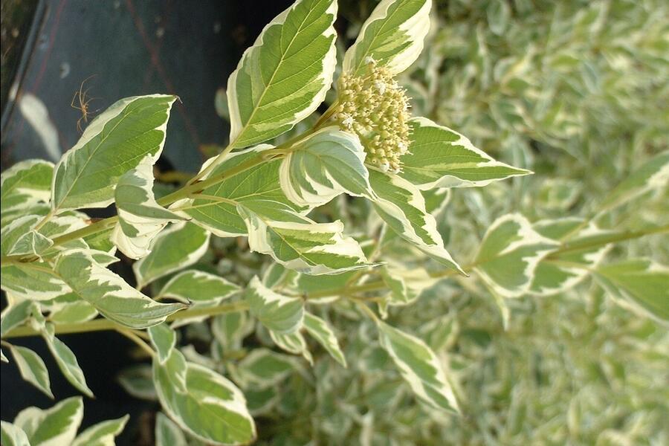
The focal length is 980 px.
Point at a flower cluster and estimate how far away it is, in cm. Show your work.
Location: (375, 114)
Edges: (367, 61), (395, 172)
Size in pixels = √((395 - 367)² + (172 - 61)²) = 114 px
Actual size ≈ 4.8 cm
Distance = focal length · actual size / size in pixels = 980 · 4.8 / 114 = 41.3 cm
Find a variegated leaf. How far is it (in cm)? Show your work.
Location: (110, 291)
Edges: (56, 260), (160, 321)
Size in pixels = √((160 - 56)² + (321 - 260)²) = 121 px
Actual size ≈ 5.0 cm
Distance = focal length · actual size / size in pixels = 980 · 5.0 / 121 = 40.5 cm
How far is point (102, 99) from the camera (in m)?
0.467
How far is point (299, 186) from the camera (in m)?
0.393
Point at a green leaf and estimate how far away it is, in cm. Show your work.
Location: (299, 239)
Edges: (237, 211), (366, 266)
Size in pixels = √((366 - 237)² + (266 - 211)²) = 140 px
Actual size ≈ 5.8 cm
Distance = focal length · actual size / size in pixels = 980 · 5.8 / 140 = 40.6 cm
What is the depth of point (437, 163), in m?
0.435
